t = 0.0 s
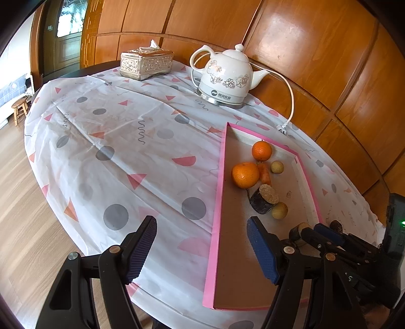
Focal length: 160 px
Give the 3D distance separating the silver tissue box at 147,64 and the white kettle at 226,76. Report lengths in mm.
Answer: 263
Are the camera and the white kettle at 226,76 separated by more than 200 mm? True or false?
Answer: true
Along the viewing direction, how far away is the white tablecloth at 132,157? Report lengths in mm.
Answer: 208
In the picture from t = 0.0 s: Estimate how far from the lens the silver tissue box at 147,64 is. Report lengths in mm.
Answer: 385
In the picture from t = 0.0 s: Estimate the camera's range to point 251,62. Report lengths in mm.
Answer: 422
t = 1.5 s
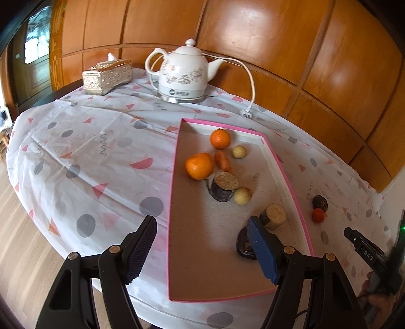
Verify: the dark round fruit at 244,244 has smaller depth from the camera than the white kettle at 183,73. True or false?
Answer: true
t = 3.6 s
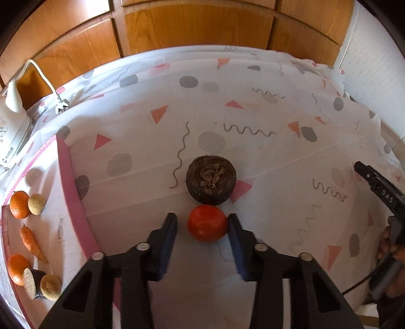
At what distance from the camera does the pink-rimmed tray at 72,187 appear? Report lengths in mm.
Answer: 121
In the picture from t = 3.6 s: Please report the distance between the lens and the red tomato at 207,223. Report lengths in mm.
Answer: 105
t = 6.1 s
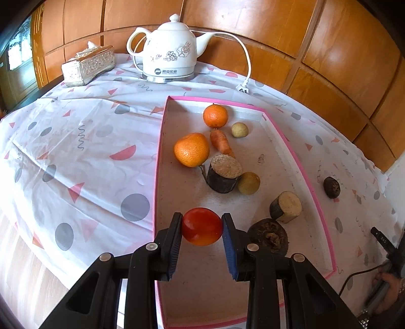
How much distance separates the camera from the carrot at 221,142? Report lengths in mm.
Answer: 200
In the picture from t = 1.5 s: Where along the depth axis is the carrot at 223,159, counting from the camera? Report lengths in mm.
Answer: 250
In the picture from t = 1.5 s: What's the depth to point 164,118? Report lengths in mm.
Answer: 332
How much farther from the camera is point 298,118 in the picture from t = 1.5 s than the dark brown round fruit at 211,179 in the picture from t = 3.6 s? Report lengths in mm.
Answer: 333
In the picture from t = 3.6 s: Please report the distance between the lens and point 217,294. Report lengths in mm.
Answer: 96
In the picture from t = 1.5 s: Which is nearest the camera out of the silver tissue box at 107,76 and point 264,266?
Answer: point 264,266
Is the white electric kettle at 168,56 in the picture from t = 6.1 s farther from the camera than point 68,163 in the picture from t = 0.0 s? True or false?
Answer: true
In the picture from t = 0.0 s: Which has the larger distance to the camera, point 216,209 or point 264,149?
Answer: point 264,149
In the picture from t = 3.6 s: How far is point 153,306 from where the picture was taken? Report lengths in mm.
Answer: 88
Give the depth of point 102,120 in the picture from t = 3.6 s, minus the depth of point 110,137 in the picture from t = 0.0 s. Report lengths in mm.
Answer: -41
